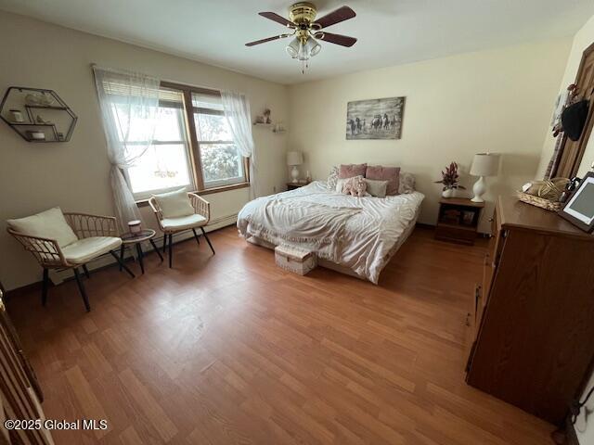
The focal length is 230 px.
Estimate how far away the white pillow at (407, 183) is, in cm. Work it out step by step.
Endpoints: (402, 170), (402, 194)
Real span ≈ 35.9 cm
Span in pixels = 194 - 170 = 24 px
Depth = focal length · real span / span in pixels = 230 · 35.9 / 24 = 344.0 cm
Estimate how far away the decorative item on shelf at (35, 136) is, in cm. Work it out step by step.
Endpoints: (27, 134), (45, 135)
Real span ≈ 16.1 cm
Span in pixels = √((45 - 27)² + (135 - 134)²) = 18 px
Depth = focal length · real span / span in pixels = 230 · 16.1 / 18 = 205.7 cm
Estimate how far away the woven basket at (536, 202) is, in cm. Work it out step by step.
Endpoints: (516, 196), (560, 208)
Real span ≈ 25.5 cm
Span in pixels = √((560 - 516)² + (208 - 196)²) = 46 px
Depth = focal length · real span / span in pixels = 230 · 25.5 / 46 = 127.5 cm
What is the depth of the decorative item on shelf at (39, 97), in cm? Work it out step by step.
Endpoints: (24, 97), (54, 99)
Real span ≈ 27.7 cm
Span in pixels = √((54 - 24)² + (99 - 97)²) = 30 px
Depth = focal length · real span / span in pixels = 230 · 27.7 / 30 = 212.4 cm
